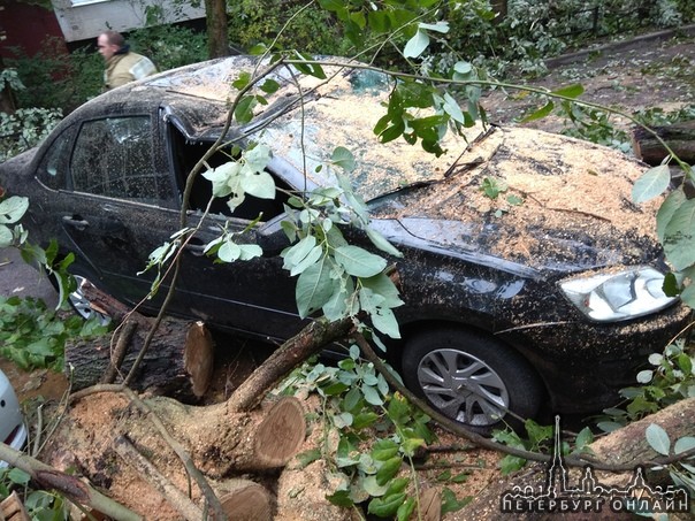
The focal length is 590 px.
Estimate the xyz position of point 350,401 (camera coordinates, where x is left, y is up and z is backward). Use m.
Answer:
(-0.01, -0.57, -2.41)

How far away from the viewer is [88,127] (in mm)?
3838

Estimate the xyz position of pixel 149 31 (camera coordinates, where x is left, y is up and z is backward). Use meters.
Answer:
(3.50, 4.04, -10.47)

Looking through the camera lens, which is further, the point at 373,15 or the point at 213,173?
the point at 373,15

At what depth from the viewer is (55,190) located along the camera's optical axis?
159 inches

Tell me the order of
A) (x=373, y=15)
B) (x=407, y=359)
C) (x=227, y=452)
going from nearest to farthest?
(x=373, y=15), (x=227, y=452), (x=407, y=359)

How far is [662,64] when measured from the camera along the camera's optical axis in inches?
316

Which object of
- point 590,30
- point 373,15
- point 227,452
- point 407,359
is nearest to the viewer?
point 373,15

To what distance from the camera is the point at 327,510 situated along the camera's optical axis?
89.4 inches

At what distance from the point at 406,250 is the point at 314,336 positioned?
836mm

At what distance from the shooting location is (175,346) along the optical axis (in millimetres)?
2977

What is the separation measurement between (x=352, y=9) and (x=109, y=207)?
2228 mm

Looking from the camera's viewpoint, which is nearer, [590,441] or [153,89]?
[590,441]

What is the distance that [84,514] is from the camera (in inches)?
88.9

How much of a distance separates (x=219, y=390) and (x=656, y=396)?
236 cm

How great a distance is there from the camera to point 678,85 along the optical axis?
7219 mm

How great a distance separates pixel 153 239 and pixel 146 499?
1661mm

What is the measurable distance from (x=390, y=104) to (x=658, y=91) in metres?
6.48

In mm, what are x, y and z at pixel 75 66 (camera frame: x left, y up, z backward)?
(4476, 3199, -9758)

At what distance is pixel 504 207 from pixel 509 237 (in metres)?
0.24

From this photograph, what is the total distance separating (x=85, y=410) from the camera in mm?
2703

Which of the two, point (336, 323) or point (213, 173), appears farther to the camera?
point (336, 323)

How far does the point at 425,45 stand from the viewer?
173 cm
